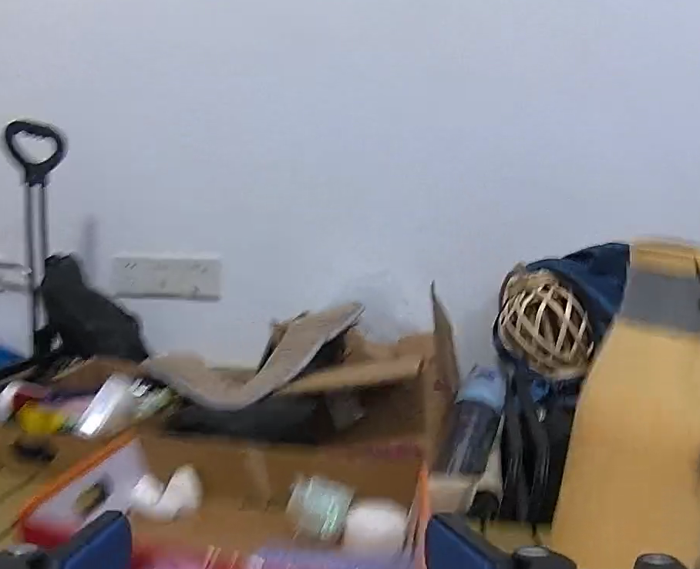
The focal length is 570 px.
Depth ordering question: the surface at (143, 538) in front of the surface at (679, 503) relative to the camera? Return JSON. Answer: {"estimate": false}
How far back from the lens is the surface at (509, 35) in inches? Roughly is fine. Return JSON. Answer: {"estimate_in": 43}
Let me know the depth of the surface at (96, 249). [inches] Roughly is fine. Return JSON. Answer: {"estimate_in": 48}
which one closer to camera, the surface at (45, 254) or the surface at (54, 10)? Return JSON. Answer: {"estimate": "surface at (45, 254)"}
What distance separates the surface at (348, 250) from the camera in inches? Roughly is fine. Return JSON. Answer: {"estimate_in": 46}
